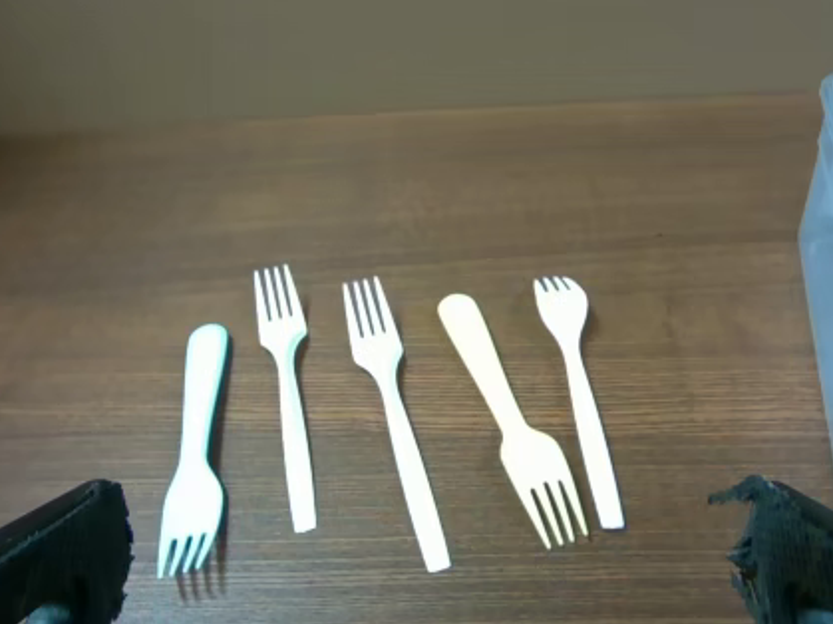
### Splitting the image down the middle, would the right piece hold less or more of the white fork near (283, 322) than the left piece?
less

### Taking horizontal pixel position as a number rising toward the right, does the white fork near (283, 322) score lower than the pale handle near (460, 311)?
yes

